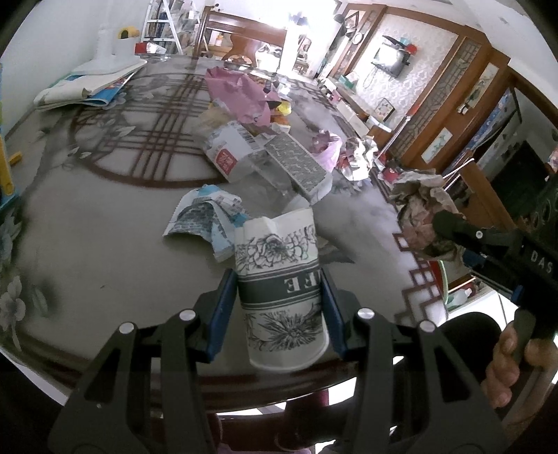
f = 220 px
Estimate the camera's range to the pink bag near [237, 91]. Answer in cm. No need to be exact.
24 cm
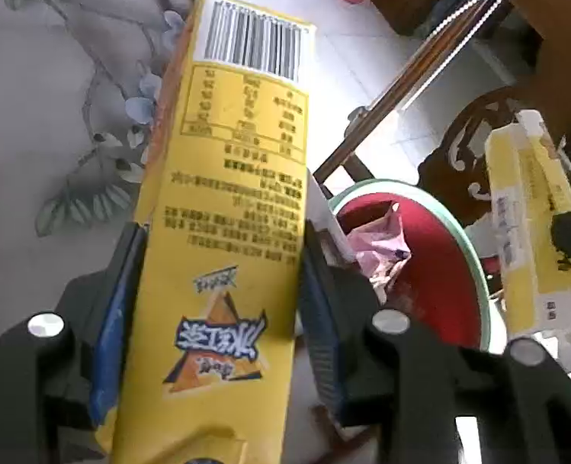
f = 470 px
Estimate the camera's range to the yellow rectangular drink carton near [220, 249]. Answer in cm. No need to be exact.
9 cm
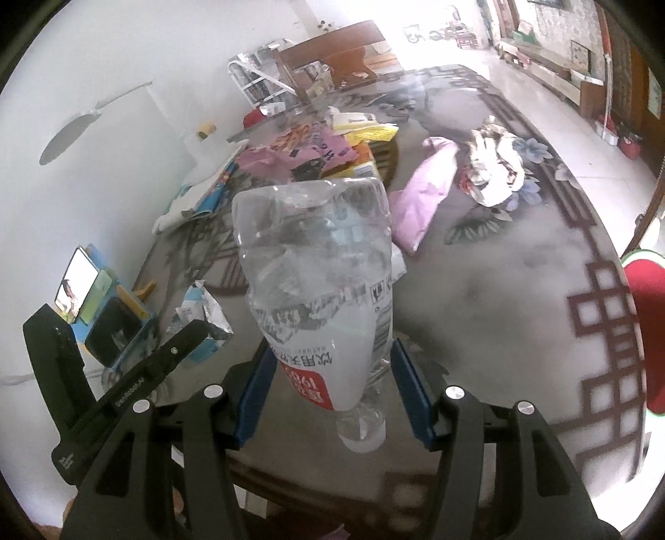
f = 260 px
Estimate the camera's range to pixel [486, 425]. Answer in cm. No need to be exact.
6 cm
